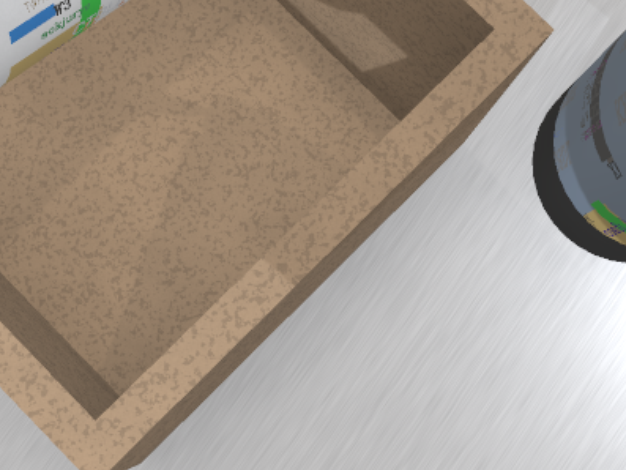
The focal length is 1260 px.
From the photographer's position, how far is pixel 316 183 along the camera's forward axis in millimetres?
558

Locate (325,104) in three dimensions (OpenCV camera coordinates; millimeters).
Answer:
(6, -58, 563)

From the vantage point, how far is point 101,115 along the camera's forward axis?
21.94 inches

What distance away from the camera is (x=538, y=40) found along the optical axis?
1.307ft

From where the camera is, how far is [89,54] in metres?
0.56

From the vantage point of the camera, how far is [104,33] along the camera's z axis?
1.846 ft

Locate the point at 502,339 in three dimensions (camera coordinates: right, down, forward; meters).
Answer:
(0.083, 0.046, 0.556)

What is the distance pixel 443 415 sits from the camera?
550mm

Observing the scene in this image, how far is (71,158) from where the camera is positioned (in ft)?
1.82

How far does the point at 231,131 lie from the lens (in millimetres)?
559

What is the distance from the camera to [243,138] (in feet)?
1.83
